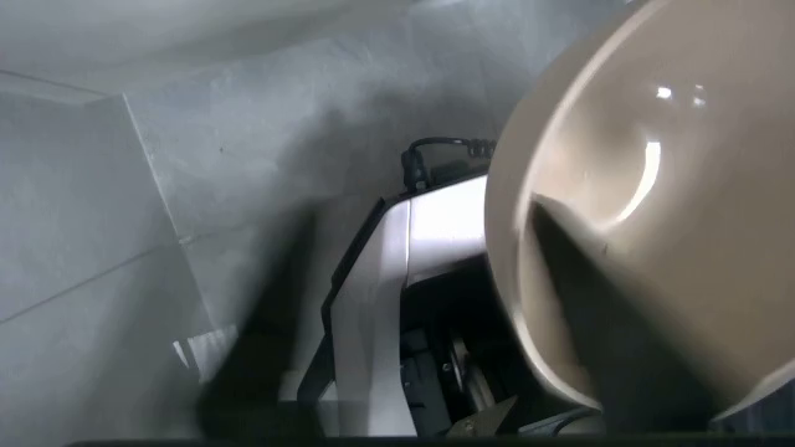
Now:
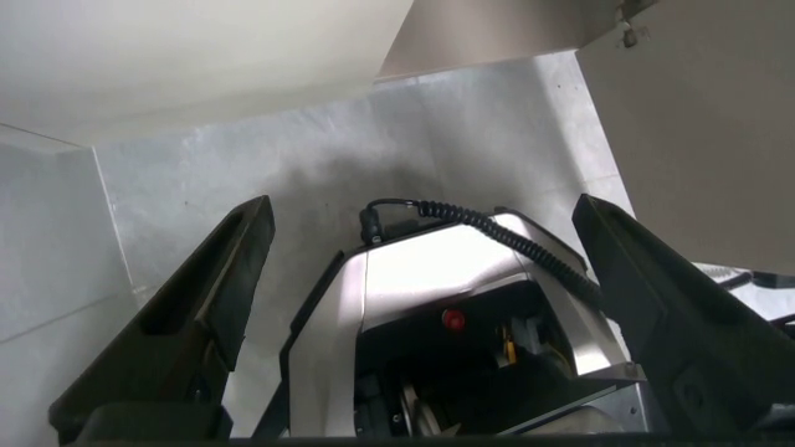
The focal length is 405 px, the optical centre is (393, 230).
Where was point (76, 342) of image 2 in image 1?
[126, 294]
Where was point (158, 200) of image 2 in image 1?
[193, 148]
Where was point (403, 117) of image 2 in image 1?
[450, 41]
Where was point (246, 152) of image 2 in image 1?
[278, 91]
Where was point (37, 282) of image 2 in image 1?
[80, 238]
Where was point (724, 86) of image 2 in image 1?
out of view
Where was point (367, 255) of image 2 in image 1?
[410, 203]
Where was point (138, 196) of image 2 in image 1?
[173, 145]
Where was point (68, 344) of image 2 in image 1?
[118, 297]
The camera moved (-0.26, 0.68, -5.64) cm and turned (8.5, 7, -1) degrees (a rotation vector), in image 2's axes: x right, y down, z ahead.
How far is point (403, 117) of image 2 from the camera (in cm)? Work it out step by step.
Match in image 1: (450, 41)
Lens distortion: small
With the camera's turn undone = (450, 41) rotated by (-8.5, -7, 1) degrees = (401, 112)
Shift in y = 112 - 117 = -5 px, too small to triangulate
Estimated depth ≈ 72.4 cm
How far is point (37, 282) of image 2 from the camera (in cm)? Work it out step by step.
Match in image 1: (80, 238)
Lens distortion: small
With the camera's turn undone = (80, 238) rotated by (-8.5, -7, 1) degrees = (-14, 297)
Shift in x = -14 - 37 = -51 px
Pixels from centre = -14 - 393 = -407 px
Depth = (focal length · move right - pixels from centre · move ahead) / shift = (405 · (-0.26) - (-407) · (-5.64)) / (-51) = (-105.3 - 2295.48) / (-51) = -2400.78 / (-51) = 47.1 cm
